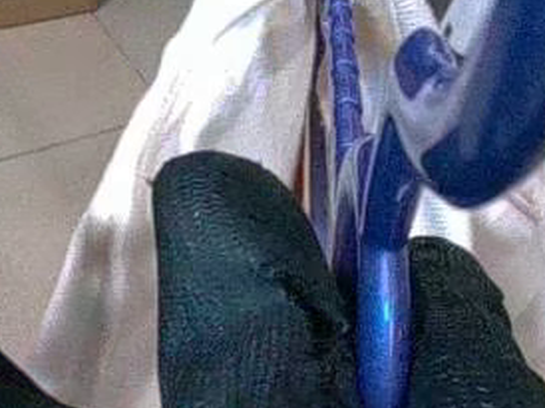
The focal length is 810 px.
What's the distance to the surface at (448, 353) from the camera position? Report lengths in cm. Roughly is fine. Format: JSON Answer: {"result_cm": 7}
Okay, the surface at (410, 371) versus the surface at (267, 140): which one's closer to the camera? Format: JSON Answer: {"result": "surface at (410, 371)"}
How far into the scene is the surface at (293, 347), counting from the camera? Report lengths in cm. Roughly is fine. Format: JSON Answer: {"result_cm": 6}
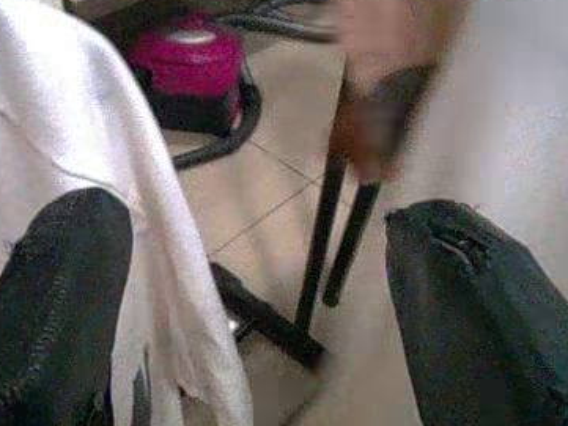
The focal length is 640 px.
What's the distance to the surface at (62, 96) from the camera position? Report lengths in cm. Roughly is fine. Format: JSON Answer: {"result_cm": 22}
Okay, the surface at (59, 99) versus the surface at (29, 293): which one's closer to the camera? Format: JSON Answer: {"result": "surface at (29, 293)"}
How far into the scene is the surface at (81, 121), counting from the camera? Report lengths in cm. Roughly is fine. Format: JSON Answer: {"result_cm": 23}
